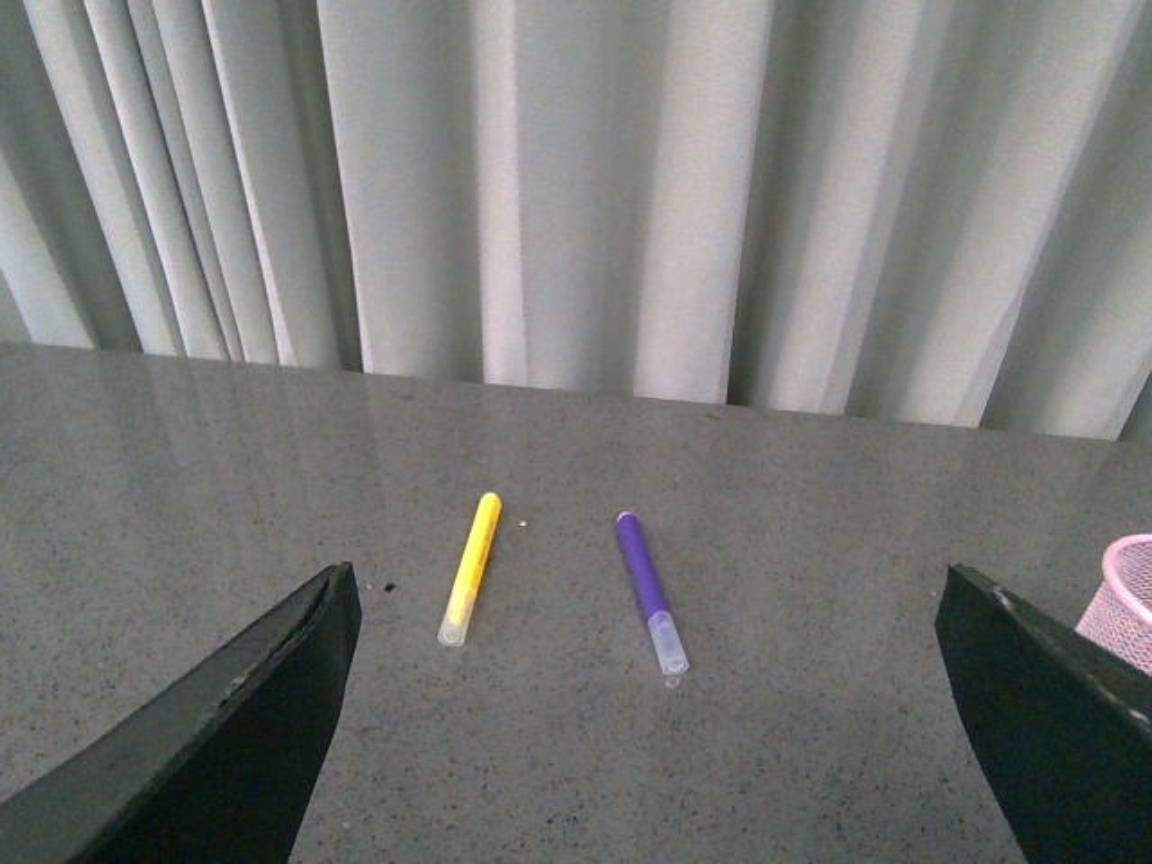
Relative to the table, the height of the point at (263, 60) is twenty-seven centimetres.
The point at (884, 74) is twenty-nine centimetres above the table.
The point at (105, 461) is zero centimetres above the table.
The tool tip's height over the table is twenty-four centimetres.
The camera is thirty-one centimetres above the table.
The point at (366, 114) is twenty-four centimetres above the table.
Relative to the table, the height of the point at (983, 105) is twenty-seven centimetres.
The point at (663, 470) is zero centimetres above the table.
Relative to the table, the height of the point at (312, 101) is twenty-four centimetres.
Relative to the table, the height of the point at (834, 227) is seventeen centimetres.
